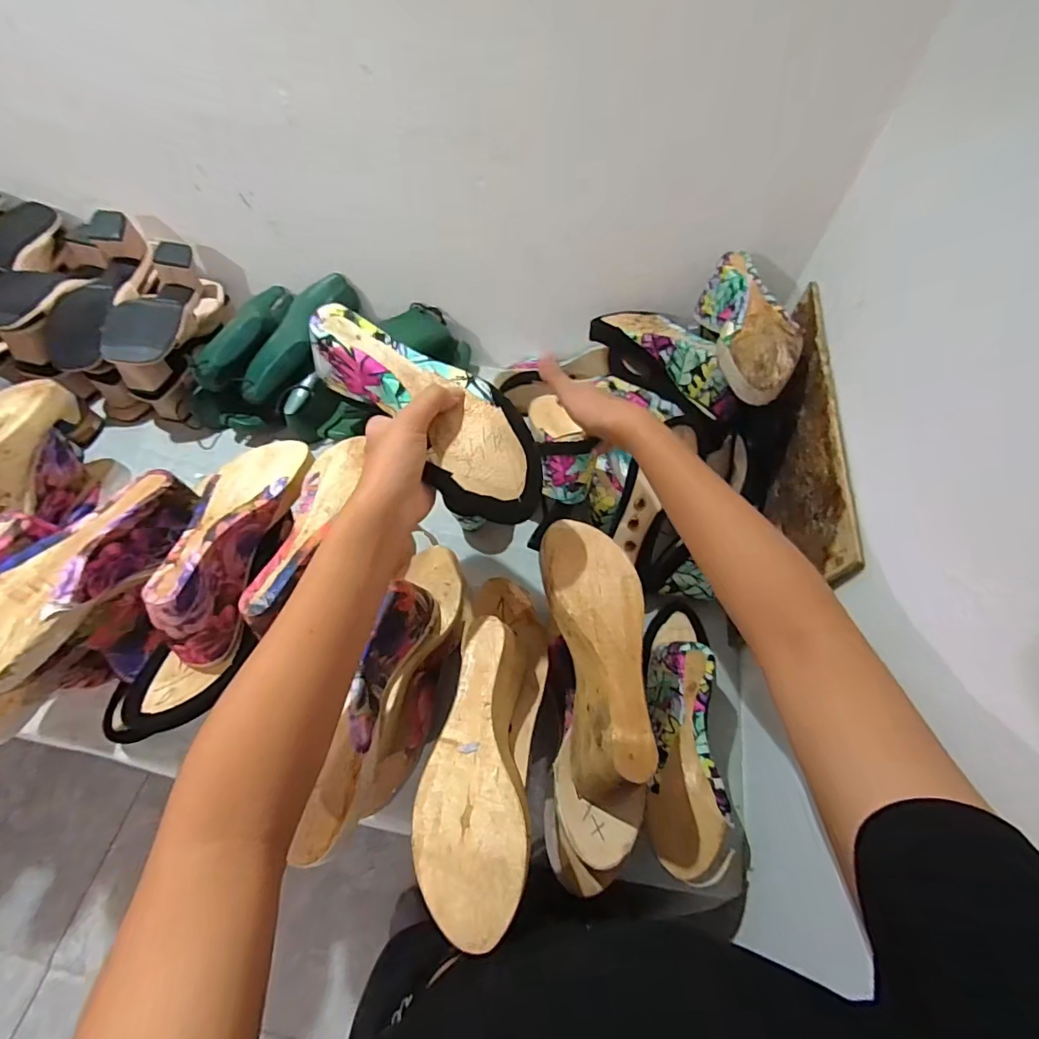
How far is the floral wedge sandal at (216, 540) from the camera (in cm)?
47.7
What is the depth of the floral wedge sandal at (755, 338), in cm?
56.9
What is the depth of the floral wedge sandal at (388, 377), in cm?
38.4
